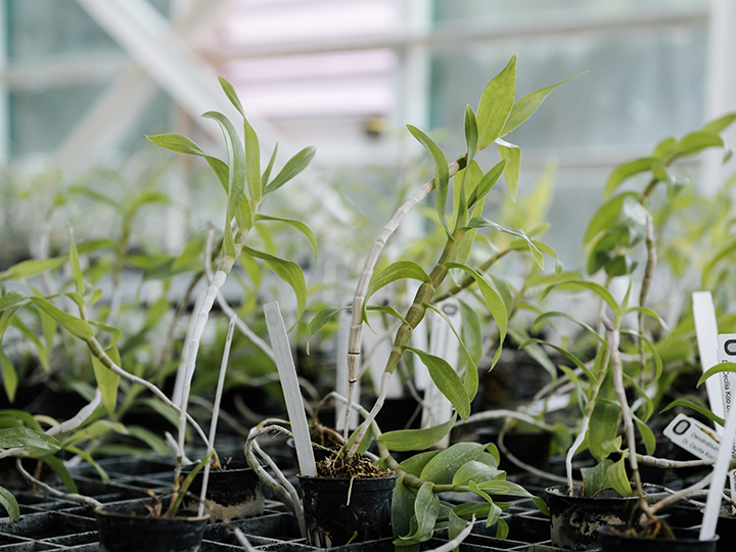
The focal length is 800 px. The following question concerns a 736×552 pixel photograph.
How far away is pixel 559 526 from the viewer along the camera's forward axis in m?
0.60

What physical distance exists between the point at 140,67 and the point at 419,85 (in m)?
1.90

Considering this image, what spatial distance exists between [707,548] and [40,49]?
631cm

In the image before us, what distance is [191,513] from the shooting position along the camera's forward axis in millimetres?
533

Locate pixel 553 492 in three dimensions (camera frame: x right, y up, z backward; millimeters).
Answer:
(140, -164, -611)

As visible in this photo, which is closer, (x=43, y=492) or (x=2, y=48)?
(x=43, y=492)

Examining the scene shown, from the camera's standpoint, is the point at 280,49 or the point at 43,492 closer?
the point at 43,492

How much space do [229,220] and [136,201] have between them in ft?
1.68

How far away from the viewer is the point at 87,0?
15.7ft

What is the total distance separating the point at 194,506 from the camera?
56cm

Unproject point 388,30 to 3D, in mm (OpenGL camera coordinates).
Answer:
(133, 1564, -5113)

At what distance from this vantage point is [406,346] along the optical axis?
1.88 feet

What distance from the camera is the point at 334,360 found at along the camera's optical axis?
1.45 m

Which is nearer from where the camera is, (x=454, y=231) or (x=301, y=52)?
(x=454, y=231)

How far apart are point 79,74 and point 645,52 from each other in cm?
383

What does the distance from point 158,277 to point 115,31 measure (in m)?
4.34

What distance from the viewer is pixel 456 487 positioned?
569 mm

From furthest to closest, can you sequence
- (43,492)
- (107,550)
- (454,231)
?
1. (43,492)
2. (454,231)
3. (107,550)

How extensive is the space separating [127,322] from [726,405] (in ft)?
3.41

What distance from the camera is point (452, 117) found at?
15.8 ft

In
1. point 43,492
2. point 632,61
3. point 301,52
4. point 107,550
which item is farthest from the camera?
point 301,52

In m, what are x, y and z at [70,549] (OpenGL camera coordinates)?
(-0.21, -0.19, -0.56)

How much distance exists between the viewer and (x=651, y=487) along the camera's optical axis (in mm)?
635
